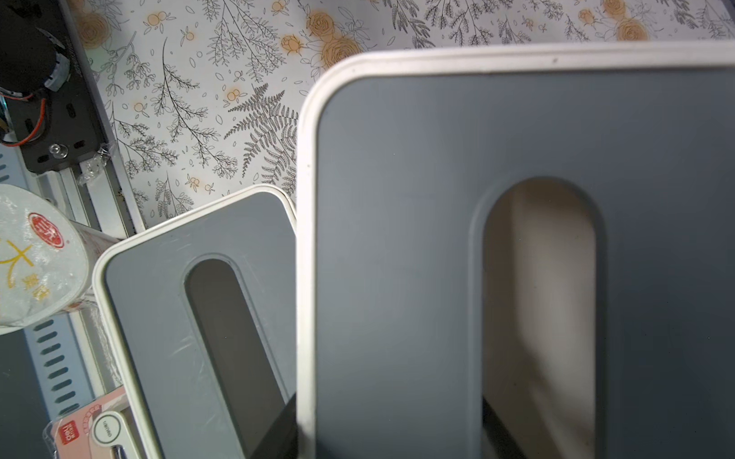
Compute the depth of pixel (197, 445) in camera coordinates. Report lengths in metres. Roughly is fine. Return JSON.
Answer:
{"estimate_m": 0.18}
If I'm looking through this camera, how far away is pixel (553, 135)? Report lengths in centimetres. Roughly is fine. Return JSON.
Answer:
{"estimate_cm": 8}
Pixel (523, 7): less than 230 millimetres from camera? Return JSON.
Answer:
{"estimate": false}
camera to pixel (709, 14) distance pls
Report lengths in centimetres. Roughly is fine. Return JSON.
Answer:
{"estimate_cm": 35}
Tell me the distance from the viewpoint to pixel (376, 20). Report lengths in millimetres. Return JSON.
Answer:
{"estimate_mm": 347}
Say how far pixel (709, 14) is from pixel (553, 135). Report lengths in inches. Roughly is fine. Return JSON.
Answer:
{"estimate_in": 20}
